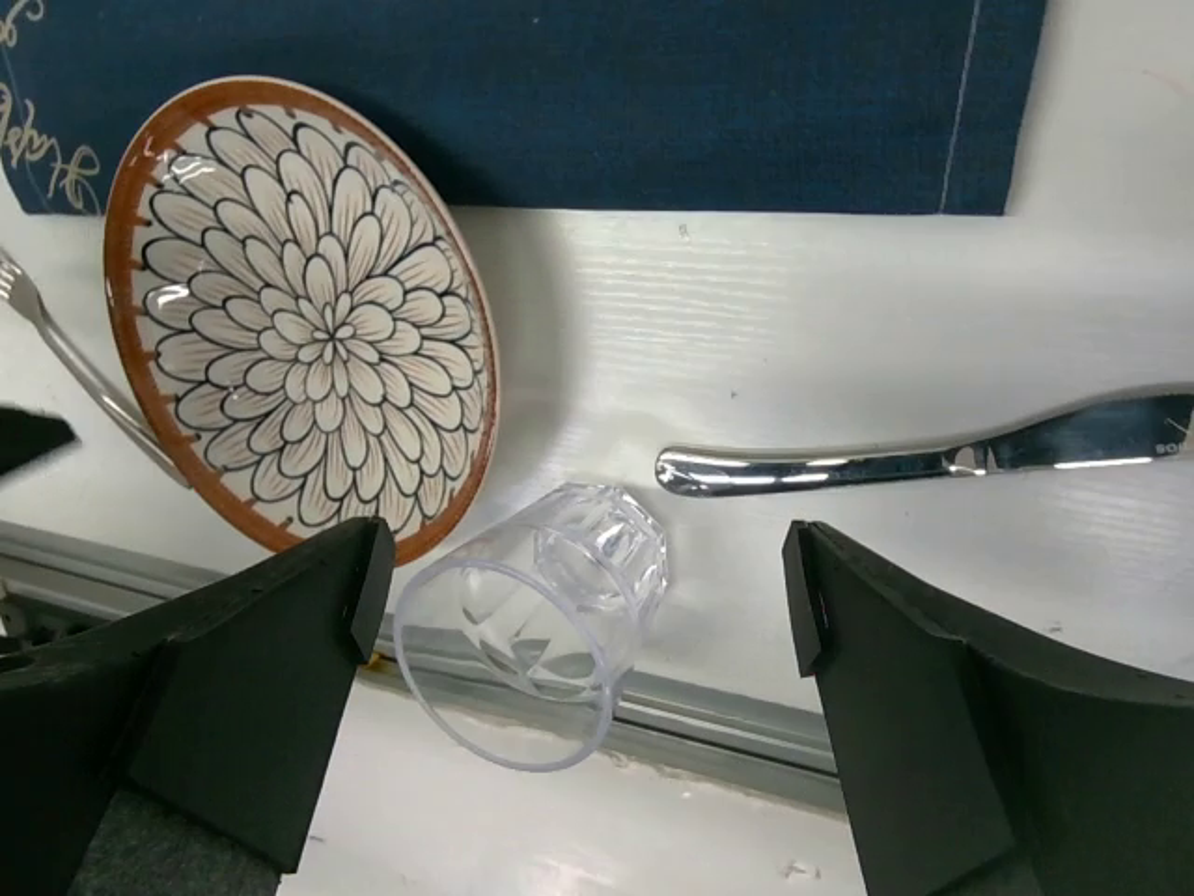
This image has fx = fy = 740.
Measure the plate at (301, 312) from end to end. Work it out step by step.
Physical size ≈ 20.1 cm
Edge pixels: (186, 92), (417, 554)
Size in the image = sqrt((417 - 186)^2 + (554 - 92)^2) = 517 px
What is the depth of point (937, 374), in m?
0.244
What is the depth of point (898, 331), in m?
0.244
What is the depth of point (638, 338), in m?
0.279
